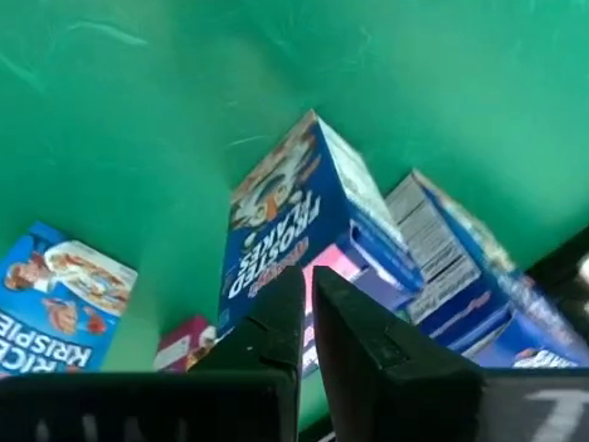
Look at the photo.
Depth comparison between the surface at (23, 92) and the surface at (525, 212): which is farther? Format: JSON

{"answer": "surface at (525, 212)"}

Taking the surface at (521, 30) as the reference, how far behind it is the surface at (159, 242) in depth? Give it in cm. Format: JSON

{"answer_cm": 5.9}

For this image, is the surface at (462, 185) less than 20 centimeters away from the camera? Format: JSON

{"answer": false}

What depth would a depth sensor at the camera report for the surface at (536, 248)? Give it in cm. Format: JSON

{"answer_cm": 29.7}

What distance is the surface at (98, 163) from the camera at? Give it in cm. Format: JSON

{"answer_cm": 24.5}

